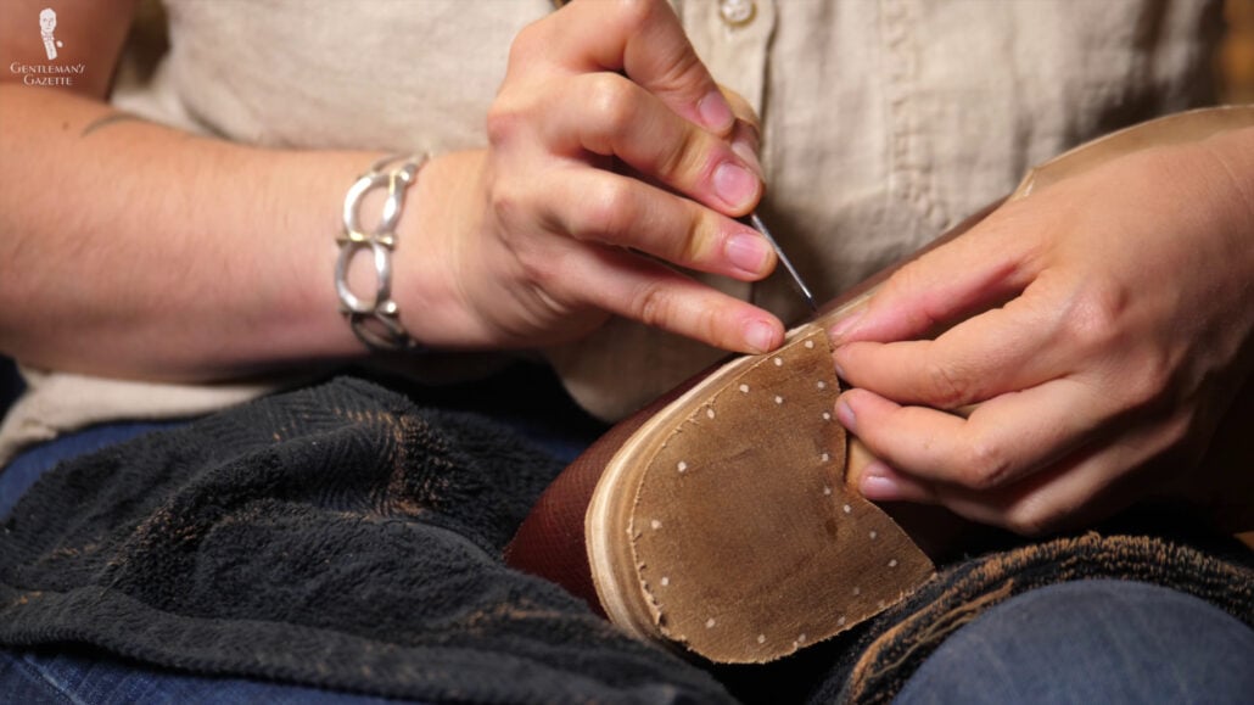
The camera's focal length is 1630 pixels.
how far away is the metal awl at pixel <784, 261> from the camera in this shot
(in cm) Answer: 46.1 centimeters
